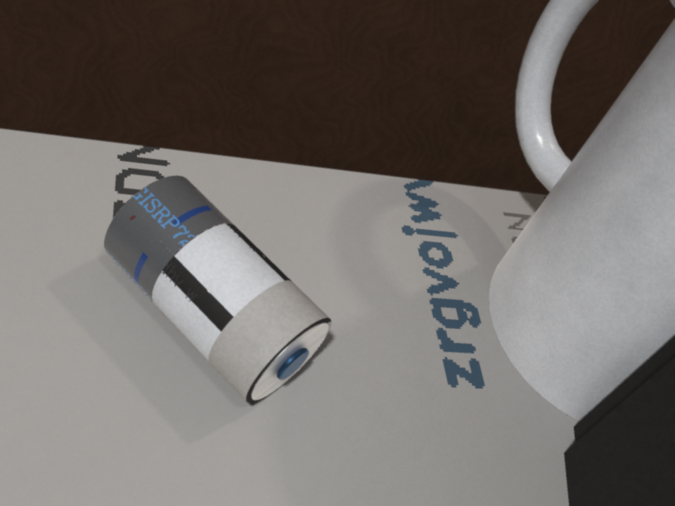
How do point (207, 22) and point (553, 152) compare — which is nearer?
point (553, 152)

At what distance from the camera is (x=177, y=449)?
6.77 inches

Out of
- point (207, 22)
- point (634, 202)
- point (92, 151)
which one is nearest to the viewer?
point (634, 202)

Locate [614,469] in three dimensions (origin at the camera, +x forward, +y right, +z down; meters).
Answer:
(0.176, 0.061, 0.048)

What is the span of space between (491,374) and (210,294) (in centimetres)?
8.1

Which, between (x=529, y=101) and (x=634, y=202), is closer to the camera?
(x=634, y=202)

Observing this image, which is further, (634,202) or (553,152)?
(553,152)

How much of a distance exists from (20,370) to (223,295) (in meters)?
0.047

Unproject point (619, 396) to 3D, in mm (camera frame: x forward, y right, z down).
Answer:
(188, 66, 34)

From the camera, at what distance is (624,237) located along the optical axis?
0.173 meters

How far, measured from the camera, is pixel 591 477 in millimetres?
184

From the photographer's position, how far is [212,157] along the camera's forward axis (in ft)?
0.750

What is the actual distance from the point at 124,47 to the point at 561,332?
1.181ft

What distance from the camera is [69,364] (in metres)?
0.177

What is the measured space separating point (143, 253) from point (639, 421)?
0.114 meters

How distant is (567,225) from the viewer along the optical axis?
18.9cm

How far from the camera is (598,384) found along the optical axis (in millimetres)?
196

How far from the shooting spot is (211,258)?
6.85 inches

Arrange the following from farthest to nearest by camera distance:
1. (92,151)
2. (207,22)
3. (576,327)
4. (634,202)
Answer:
(207,22)
(92,151)
(576,327)
(634,202)

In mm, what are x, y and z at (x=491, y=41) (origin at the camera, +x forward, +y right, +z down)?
(501, 97, -132)

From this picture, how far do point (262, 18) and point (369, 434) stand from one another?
337mm

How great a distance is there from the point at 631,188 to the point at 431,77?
364 mm

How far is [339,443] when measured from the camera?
0.184 metres
